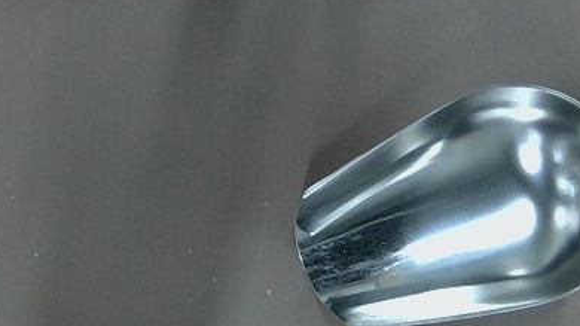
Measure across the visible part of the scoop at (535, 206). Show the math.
Physical size ≈ 9.9 cm
Edges: (517, 87), (551, 301)
Apparent size = sqrt((551 - 517)^2 + (301 - 87)^2) = 217 px
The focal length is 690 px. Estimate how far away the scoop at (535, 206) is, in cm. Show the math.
Distance = focal length * physical size / apparent size = 690 * 9.9 / 217 = 31.5 cm
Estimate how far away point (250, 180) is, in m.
0.338
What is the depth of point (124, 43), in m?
0.341
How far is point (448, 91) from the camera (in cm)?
34.1
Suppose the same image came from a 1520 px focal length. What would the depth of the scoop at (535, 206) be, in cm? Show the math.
Distance = focal length * physical size / apparent size = 1520 * 9.9 / 217 = 69.3 cm
